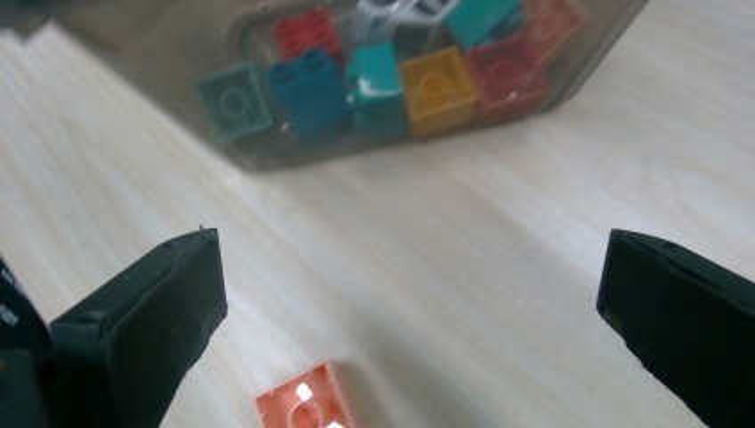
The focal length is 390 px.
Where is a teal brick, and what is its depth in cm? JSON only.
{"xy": [389, 116], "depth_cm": 18.5}
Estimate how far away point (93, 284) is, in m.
0.19
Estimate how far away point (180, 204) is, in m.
0.20
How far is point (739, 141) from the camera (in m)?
0.19
